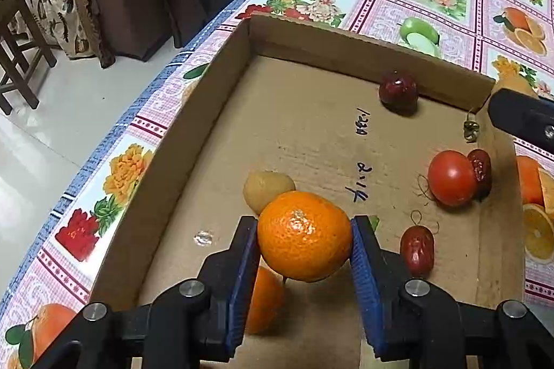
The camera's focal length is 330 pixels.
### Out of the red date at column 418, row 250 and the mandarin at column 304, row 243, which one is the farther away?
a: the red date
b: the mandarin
a

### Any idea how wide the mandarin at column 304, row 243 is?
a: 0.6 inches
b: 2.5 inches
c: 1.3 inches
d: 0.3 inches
c

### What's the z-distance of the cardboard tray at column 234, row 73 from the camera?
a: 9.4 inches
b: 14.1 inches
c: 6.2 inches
a

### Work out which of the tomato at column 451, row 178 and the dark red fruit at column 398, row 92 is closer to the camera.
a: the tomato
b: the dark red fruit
a

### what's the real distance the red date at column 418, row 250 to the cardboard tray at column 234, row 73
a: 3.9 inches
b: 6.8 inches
b

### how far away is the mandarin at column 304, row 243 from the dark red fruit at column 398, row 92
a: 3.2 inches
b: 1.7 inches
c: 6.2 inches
c

